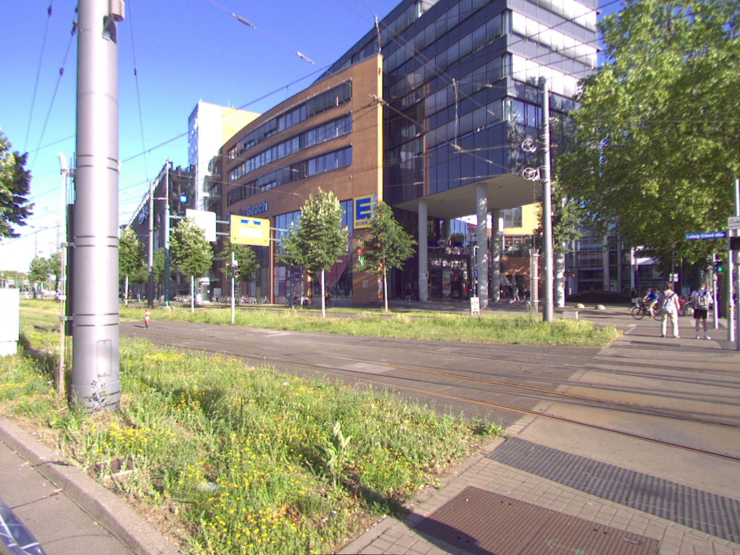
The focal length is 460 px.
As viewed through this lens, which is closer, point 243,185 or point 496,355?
point 496,355

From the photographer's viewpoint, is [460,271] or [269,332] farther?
[460,271]

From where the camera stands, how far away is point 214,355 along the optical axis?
12276mm

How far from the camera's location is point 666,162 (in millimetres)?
24183

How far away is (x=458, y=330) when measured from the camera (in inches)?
733

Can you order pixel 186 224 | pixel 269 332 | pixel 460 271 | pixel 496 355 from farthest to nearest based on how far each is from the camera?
pixel 460 271 → pixel 186 224 → pixel 269 332 → pixel 496 355

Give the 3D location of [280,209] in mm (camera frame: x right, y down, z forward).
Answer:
(-10595, -7785, 54055)

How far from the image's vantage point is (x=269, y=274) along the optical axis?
55.7 metres

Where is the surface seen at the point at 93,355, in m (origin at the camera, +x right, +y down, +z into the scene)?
(-6.02, 1.65, 9.89)

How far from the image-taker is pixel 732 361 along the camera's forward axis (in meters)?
11.0

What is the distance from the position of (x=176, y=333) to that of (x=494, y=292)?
119 feet

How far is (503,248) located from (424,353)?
202 feet

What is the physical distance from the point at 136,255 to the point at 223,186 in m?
35.0

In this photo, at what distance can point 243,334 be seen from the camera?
59.5 feet

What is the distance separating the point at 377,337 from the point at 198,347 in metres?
6.12

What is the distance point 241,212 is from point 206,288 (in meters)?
15.8

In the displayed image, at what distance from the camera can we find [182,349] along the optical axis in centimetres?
1333

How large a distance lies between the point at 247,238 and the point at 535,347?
28852 mm

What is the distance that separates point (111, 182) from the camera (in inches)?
212

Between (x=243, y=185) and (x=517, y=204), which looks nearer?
(x=517, y=204)

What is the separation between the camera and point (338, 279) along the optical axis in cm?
4690

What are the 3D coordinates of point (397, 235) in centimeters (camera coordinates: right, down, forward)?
(196, -300, 3366)

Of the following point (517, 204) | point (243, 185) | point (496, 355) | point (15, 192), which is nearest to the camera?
point (496, 355)
